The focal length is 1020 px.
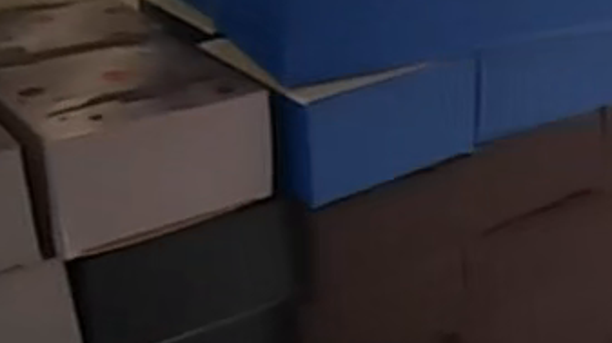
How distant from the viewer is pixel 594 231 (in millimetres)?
519

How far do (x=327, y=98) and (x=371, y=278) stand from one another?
9.1cm

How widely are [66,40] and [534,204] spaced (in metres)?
0.228

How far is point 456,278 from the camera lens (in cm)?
46.8

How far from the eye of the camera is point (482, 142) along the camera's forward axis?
1.452 ft

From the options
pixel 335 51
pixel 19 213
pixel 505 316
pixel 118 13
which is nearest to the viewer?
pixel 19 213

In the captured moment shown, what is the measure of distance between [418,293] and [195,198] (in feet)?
0.419

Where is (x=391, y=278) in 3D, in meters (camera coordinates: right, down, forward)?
(0.037, 0.046, 0.442)

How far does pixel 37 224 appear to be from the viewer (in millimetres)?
347

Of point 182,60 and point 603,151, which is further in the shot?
point 603,151

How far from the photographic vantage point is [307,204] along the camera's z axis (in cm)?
39.4

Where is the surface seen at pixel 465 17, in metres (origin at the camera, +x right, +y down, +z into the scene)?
(0.065, -0.063, 0.411)

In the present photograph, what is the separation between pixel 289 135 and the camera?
386mm

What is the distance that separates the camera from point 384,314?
0.446 metres

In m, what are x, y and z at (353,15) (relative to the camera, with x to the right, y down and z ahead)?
(0.018, -0.059, 0.381)

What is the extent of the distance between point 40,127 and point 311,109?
0.097 metres

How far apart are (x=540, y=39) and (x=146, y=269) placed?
19.3 cm

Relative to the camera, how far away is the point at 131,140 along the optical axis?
13.98 inches

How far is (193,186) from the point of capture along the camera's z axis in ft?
1.235

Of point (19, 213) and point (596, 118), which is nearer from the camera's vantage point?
point (19, 213)

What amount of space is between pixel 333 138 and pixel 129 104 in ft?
0.256

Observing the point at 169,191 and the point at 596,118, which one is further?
the point at 596,118

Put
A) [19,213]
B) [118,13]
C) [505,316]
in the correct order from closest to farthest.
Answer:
[19,213] < [118,13] < [505,316]
